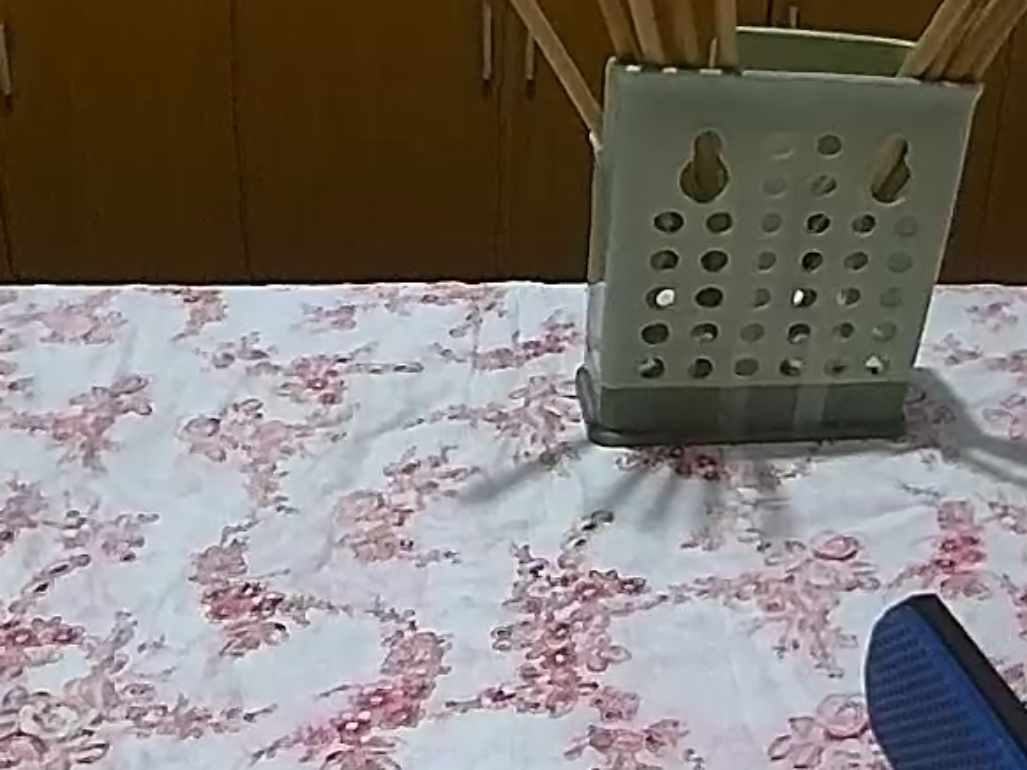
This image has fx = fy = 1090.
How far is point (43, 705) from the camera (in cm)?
27.5
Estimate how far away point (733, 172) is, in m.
0.352
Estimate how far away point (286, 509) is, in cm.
36.5
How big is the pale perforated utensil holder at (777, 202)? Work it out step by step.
True span ≈ 15.6 cm
Opposite edges: (763, 442), (794, 30)
Apparent span = √((794 - 763)² + (442 - 30)²) = 413 px
